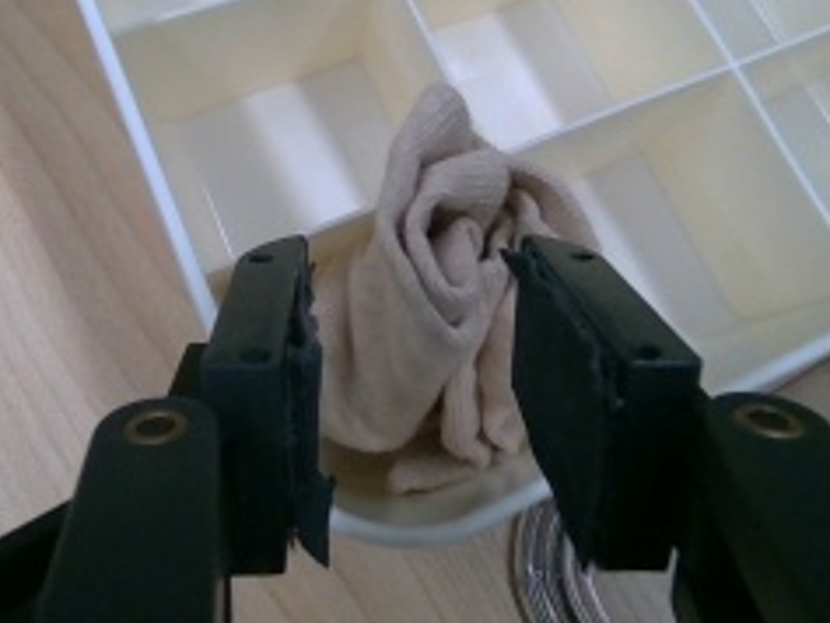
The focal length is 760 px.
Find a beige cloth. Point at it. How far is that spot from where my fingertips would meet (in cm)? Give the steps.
Where the fingertips would meet: pixel (409, 289), depth ≈ 11.2 cm
Beige cloth: pixel (415, 295), depth ≈ 12.9 cm
Ahead = object depth − fingertip depth = 12.9 − 11.2 = 1.7 cm
Right of the fingertips ≈ 0.2 cm
Down from the fingertips ≈ 0.2 cm
Distance = √(ahead² + right² + down²) = √(1.7² + 0.2² + 0.2²) = 1.7 cm
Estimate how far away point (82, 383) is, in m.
0.190
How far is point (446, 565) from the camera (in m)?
0.185
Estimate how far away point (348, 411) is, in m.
0.146
